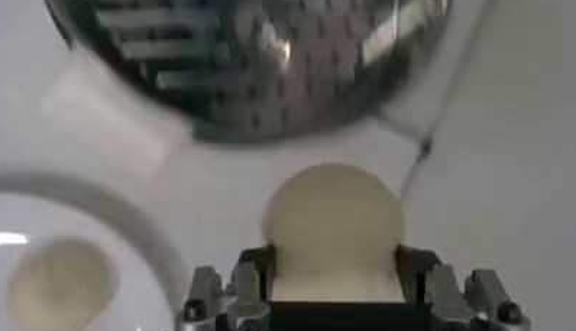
(1) What depth would a depth sensor at the camera report for the surface at x=73, y=298, in cm?
Solution: About 46.4 centimeters.
(2) Estimate the distance from the camera to the surface at x=502, y=31. Give it in cm.
Solution: About 62.8 centimeters.
(3) I'm trying to tell which is farther from the camera, the surface at x=58, y=77 or the surface at x=440, y=83.
Solution: The surface at x=440, y=83.
(4) How far away from the viewer does the surface at x=549, y=253 sit, in cm?
Solution: About 54.9 centimeters.
(5) If you measured from the camera, would the surface at x=62, y=97 or the surface at x=411, y=159 be closer?
Solution: The surface at x=62, y=97.
